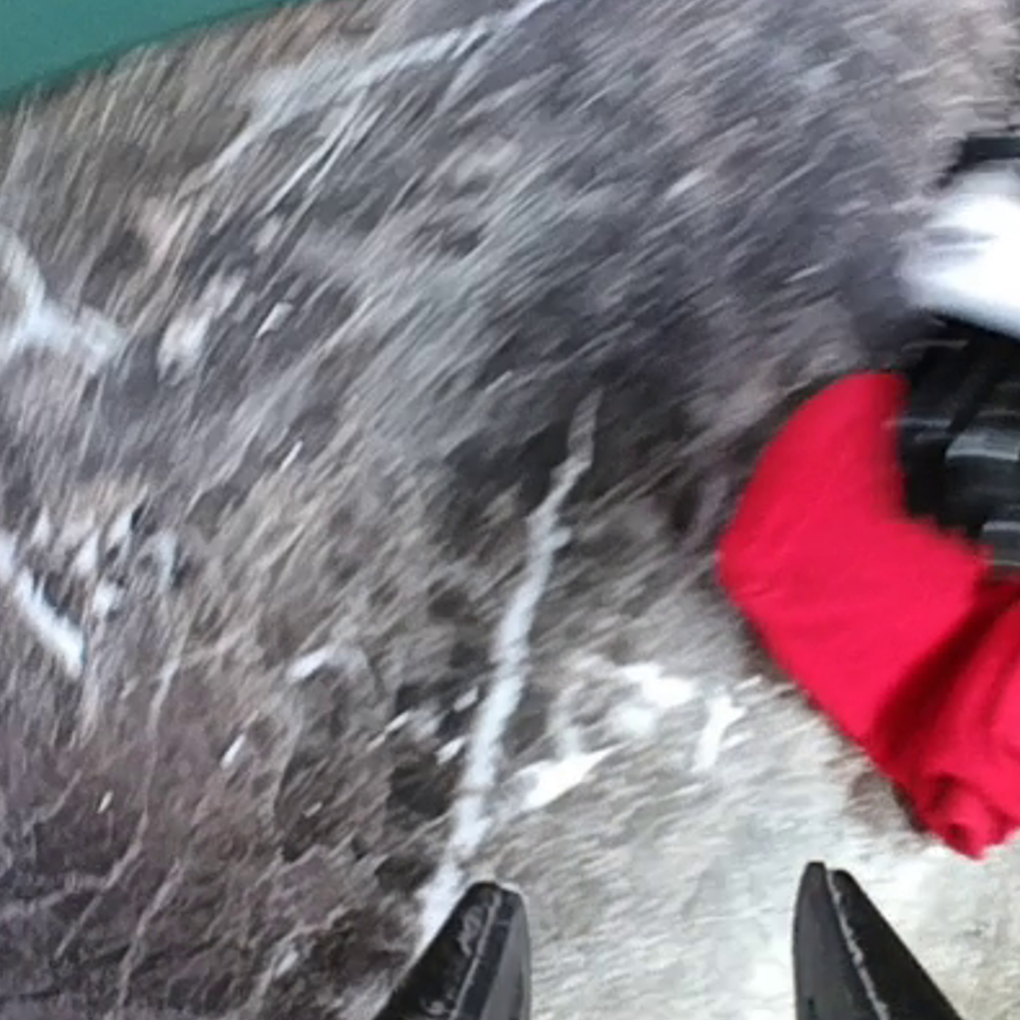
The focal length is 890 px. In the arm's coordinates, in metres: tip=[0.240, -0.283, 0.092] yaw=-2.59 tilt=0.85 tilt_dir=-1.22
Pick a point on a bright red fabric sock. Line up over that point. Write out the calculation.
Bright red fabric sock: at (964, 675)
Going straight down, the gripper lands at: (565, 865)
Offset right in the image: about 0.084 m
Offset up in the image: about 0.037 m
Image right, in the arm's axes = (cos(yaw), sin(yaw)) = (cos(-2.59), sin(-2.59)) = (-0.852, -0.524)
Image up, in the arm's axes = (-sin(yaw), cos(yaw)) = (0.524, -0.852)
Move = offset right * image right + offset up * image up = 0.084 * (-0.852, -0.524) + 0.037 * (0.524, -0.852) = (-0.052, -0.076) m
New position = tip + move = (0.240, -0.283) + (-0.052, -0.076) = (0.188, -0.359) m
Distance to move = sqrt((-0.052)^2 + (-0.076)^2) = 0.092 m
Lined up to begin with (within 0.02 m)? 0.092 >= 0.02, so no
